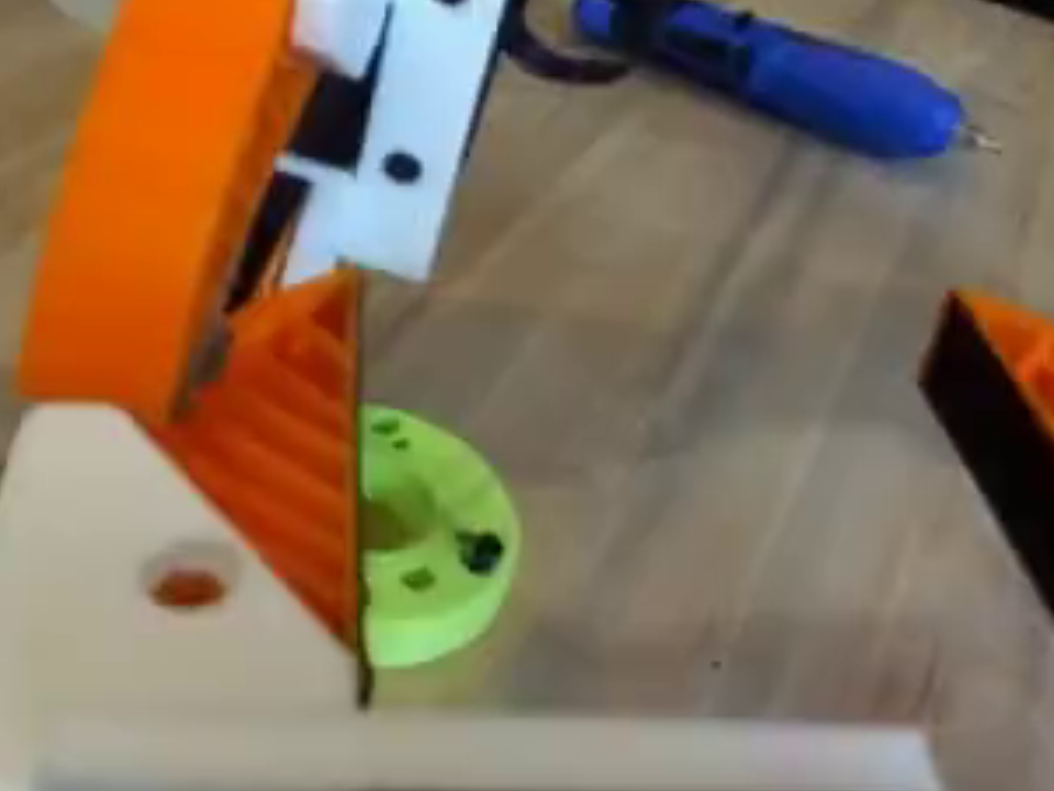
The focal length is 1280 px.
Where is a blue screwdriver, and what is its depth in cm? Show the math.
Pixel: (852, 96)
Endpoints: (576, 6), (998, 147)
Span in pixels = sqrt((998 - 576)^2 + (147 - 6)^2) = 445 px
Real span: about 24.0 cm
Distance = focal length * real span / span in pixels = 1280 * 24.0 / 445 = 69.0 cm
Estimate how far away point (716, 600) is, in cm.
39.2
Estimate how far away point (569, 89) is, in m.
0.670
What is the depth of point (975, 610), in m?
0.406
